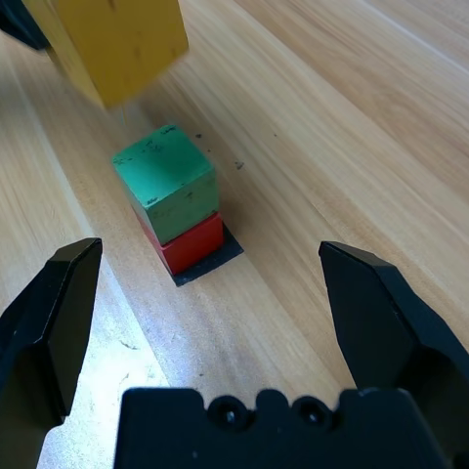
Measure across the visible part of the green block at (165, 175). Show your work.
Physical span ≈ 5.5 cm
Edges: (143, 139), (195, 224)
Apparent span = √((195 - 143)² + (224 - 139)²) = 100 px
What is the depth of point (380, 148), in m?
0.28
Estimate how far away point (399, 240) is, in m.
0.24
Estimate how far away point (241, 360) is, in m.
0.22
